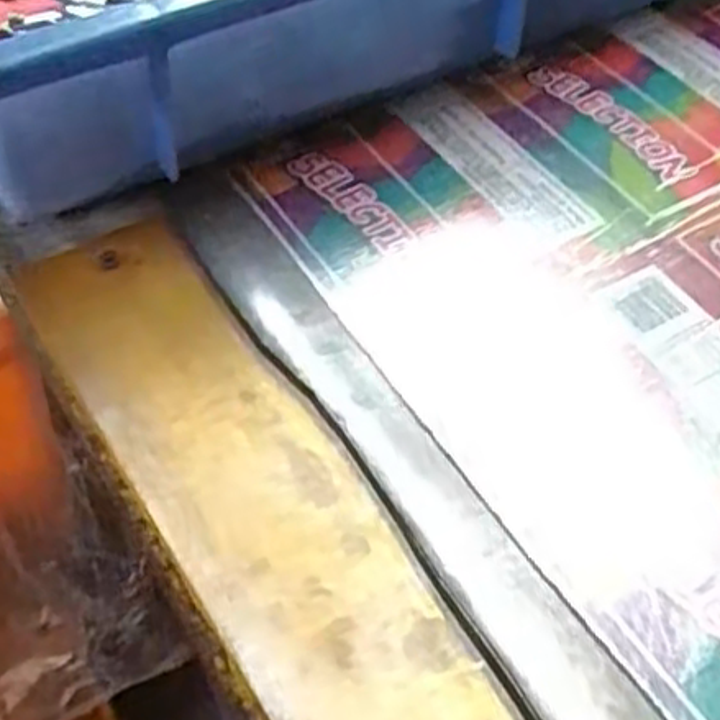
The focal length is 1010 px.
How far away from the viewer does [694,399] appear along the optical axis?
1.012 feet

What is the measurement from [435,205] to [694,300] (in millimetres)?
92

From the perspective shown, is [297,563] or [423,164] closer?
[297,563]

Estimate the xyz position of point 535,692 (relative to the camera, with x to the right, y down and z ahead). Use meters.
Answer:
(0.041, 0.077, 0.247)

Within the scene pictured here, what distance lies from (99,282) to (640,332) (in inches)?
6.94

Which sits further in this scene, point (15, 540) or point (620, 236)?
point (15, 540)

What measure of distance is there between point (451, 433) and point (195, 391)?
0.076 m

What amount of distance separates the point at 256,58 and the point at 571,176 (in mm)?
123

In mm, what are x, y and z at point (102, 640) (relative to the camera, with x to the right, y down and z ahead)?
(-152, 164, 614)

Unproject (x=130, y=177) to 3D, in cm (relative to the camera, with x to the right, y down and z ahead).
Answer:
(-8.1, -6.4, 35.1)

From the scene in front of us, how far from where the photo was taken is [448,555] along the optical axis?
10.58 inches

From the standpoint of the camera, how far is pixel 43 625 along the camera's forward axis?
608mm

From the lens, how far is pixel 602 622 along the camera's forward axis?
0.260 m

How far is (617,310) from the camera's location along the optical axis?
1.072ft

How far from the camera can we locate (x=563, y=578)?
26.7cm

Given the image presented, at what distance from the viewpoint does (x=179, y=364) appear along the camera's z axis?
1.005 ft

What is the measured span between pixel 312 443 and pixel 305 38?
0.140 metres

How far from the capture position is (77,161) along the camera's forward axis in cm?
33.2

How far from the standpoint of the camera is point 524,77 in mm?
402

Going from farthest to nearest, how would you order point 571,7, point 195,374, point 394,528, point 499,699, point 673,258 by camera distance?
point 571,7 → point 673,258 → point 195,374 → point 394,528 → point 499,699

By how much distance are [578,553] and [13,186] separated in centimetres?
21.3

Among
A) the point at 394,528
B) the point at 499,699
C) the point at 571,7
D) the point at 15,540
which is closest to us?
the point at 499,699
